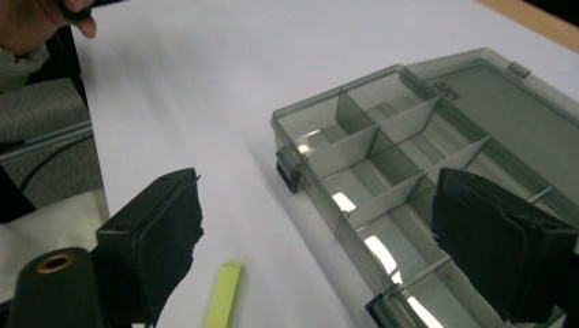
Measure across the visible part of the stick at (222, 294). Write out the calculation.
True size ≈ 1.4 cm
Edges: (214, 292), (235, 297)
Size in the image = √((235 − 214)² + (297 − 292)²) = 22 px
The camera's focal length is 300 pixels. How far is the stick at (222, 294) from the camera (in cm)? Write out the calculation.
Distance from the camera = focal length × true size ÷ size in the image = 300 × 1.4 ÷ 22 = 19.1 cm
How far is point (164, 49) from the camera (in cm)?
34.7
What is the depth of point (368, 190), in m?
0.235
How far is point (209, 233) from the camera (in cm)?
21.6
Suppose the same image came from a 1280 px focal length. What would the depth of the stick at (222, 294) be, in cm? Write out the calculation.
Distance from the camera = focal length × true size ÷ size in the image = 1280 × 1.4 ÷ 22 = 81.5 cm
